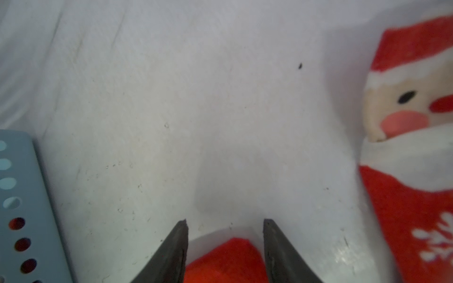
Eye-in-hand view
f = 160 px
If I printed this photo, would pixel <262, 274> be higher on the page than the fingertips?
no
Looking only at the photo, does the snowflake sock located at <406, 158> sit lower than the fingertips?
no
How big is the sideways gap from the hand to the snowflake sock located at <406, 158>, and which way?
right 0.088 meters
